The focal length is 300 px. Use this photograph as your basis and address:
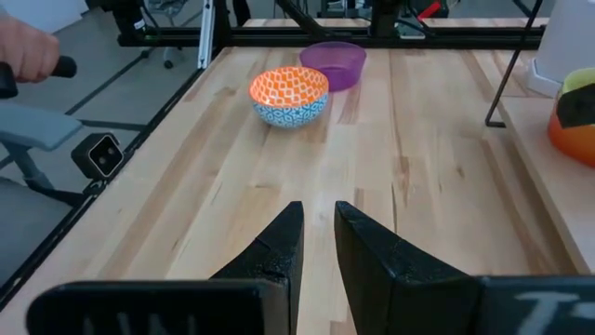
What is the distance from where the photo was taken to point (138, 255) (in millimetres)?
314

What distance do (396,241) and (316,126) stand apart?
39.0 centimetres

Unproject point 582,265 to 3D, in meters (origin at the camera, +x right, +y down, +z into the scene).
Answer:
(0.227, 0.076, 0.239)

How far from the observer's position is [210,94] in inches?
21.55

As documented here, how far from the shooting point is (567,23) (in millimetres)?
422

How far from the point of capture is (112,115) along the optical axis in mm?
2196

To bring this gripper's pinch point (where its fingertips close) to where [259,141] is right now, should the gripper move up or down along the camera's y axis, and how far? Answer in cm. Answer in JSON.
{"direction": "up", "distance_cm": 5.7}

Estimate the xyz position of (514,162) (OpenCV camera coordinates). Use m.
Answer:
(0.274, -0.008, 0.378)

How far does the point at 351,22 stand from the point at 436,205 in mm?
570

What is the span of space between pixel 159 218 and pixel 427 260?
33.8 cm

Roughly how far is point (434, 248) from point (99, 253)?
0.34 m

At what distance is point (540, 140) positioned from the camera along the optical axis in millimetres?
339

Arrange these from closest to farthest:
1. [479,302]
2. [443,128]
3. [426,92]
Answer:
[479,302], [443,128], [426,92]

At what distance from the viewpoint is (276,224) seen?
8.5 centimetres

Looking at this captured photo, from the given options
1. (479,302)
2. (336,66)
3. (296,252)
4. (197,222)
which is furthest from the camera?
(336,66)

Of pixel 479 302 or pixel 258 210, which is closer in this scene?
pixel 479 302

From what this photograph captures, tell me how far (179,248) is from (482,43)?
66.5 centimetres

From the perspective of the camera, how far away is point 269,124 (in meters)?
0.47

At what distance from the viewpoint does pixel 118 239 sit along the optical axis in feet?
1.08

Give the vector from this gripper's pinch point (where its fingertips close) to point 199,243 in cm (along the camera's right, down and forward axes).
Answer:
(-11.2, 6.0, 21.2)

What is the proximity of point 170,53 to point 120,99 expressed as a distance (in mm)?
838

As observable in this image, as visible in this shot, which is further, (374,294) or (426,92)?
(426,92)

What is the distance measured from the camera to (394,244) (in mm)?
74

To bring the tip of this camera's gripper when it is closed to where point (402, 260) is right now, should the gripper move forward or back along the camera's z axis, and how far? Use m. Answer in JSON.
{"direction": "back", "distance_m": 0.043}

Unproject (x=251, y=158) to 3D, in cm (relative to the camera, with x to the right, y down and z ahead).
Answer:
(-5.9, -1.4, 41.3)

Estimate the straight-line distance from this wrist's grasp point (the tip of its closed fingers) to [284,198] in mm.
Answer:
250

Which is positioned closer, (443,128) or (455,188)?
(455,188)
